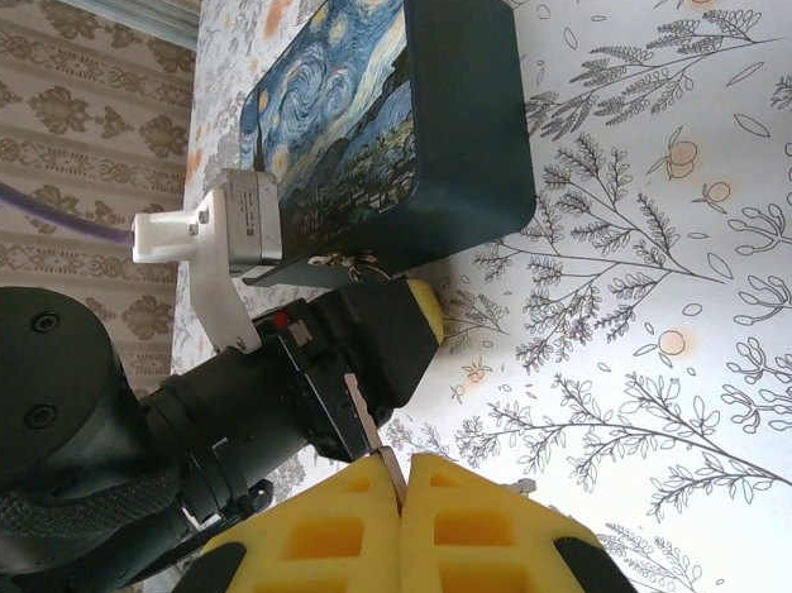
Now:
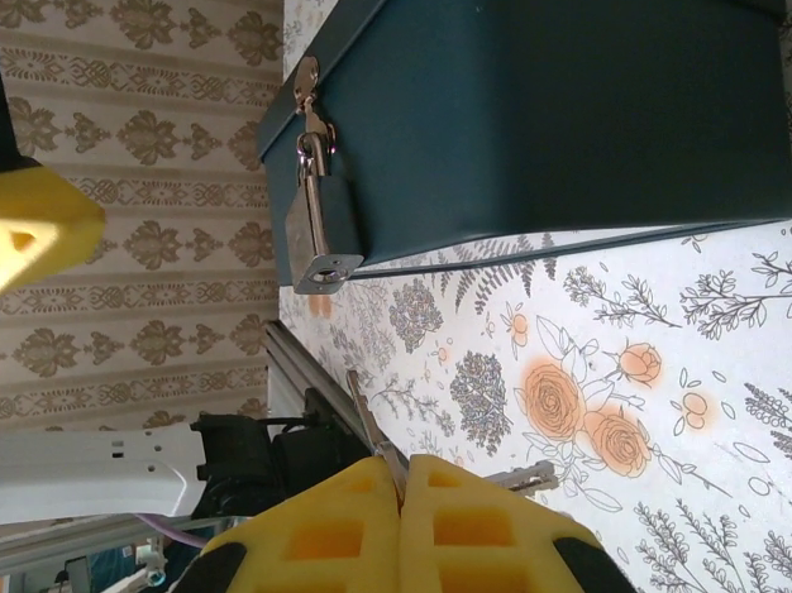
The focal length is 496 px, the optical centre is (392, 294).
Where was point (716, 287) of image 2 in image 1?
[472, 428]
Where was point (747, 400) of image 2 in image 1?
hidden
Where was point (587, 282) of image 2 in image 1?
[401, 431]
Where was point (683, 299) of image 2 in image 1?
[456, 439]
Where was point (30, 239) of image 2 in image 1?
out of view
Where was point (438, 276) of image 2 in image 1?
hidden
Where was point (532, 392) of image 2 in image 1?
hidden
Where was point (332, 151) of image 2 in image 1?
moved
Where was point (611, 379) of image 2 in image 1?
hidden
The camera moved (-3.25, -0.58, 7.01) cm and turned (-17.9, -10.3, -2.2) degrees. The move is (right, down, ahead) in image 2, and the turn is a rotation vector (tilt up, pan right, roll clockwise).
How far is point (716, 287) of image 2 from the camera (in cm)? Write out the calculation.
In image 1: (472, 428)
Lens distortion: small
Corrected for the turn = (472, 428) rotated by (17.9, 10.3, 2.2) degrees = (561, 277)
Disparity in x = 561 - 716 = -155 px
Pixels from centre = 561 - 392 = 169 px
Depth = (focal length * move right - pixels from centre * move ahead) / disparity = (496 * (-3.25) - 169 * 7.01) / (-155) = (-1612 - 1184.69) / (-155) = -2796.69 / (-155) = 18.0 cm
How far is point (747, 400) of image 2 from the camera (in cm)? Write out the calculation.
In image 1: hidden, so can't triangulate
Estimated depth: about 17.0 cm
